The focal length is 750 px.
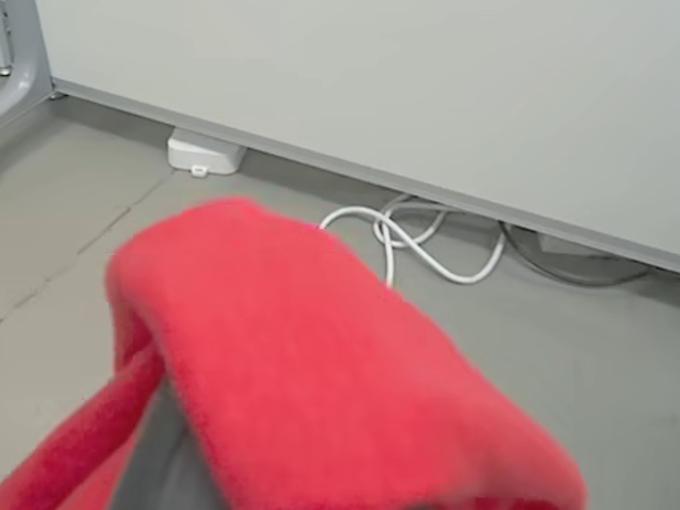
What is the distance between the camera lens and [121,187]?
0.891 m

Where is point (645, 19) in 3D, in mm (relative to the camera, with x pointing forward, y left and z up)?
(611, -245, 191)

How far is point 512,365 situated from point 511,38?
303 mm

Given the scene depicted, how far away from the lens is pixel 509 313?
77.7 centimetres

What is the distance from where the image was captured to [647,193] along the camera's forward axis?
708 millimetres

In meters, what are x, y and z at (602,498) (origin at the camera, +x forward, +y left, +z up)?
(0.631, -0.210, -0.196)

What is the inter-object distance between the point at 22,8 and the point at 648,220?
74.0 centimetres

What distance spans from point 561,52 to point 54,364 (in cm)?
54.1

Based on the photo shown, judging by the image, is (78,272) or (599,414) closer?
(599,414)

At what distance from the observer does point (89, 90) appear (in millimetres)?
922

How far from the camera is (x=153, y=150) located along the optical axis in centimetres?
95.4

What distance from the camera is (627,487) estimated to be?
2.109 feet

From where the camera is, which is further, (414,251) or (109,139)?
(109,139)

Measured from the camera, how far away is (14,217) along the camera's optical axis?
2.761ft

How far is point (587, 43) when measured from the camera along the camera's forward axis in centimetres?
64.2

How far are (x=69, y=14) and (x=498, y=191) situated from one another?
540 millimetres

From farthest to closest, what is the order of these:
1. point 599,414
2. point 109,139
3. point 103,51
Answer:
1. point 109,139
2. point 103,51
3. point 599,414
